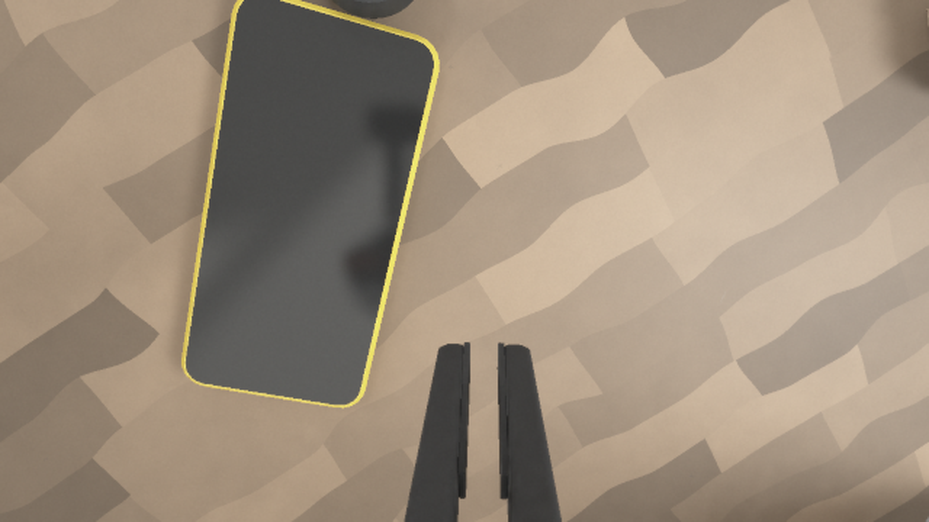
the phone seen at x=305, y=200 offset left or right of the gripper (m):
0.065 to the left
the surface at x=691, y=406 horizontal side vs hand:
right
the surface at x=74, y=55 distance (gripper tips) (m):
0.173
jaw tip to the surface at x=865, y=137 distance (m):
0.203
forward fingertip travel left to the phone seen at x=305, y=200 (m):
0.077
